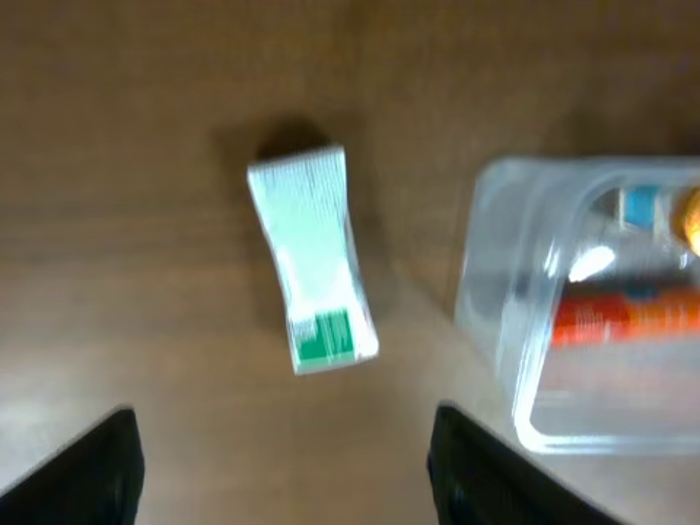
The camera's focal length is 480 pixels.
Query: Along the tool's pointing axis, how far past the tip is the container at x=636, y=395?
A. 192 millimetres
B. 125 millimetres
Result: A. 192 millimetres
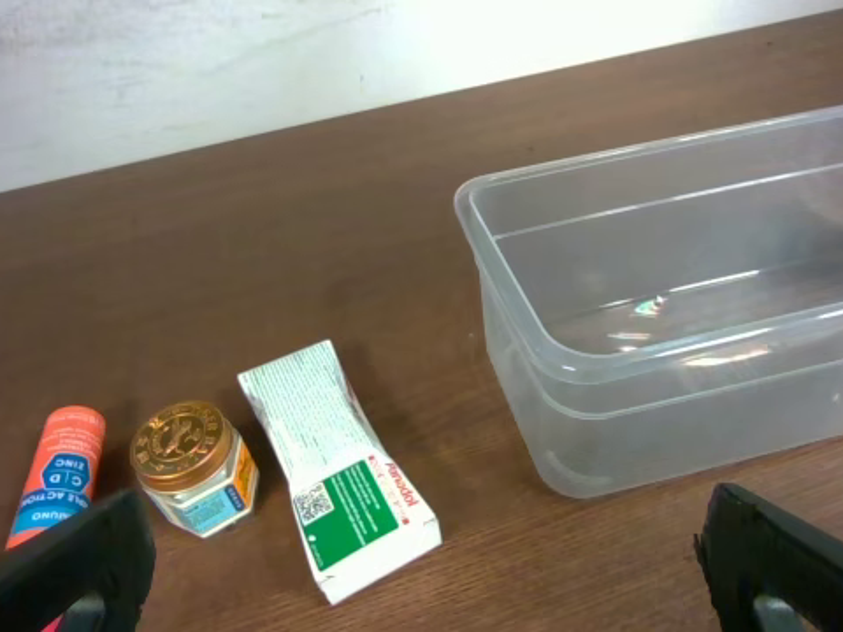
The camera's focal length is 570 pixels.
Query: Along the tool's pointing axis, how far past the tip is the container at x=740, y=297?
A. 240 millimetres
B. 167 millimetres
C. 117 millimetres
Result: A. 240 millimetres
